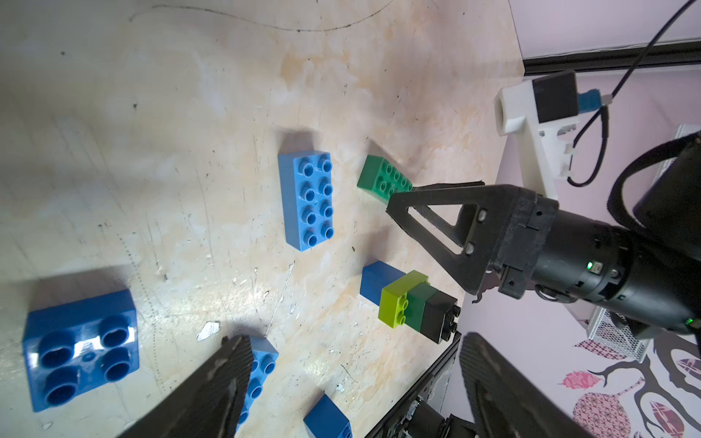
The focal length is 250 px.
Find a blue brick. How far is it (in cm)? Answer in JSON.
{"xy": [79, 342], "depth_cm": 9.7}
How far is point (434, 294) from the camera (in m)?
0.239
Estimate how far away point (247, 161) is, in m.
0.151
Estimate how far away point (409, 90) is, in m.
0.262
